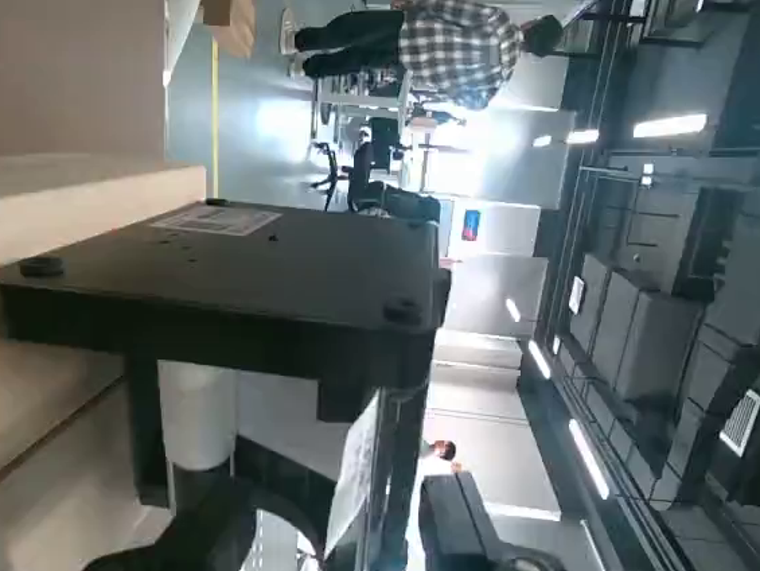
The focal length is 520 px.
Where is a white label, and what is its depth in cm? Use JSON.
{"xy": [357, 466], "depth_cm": 18.3}
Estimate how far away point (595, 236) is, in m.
6.756
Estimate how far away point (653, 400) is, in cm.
490.4
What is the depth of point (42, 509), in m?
0.216
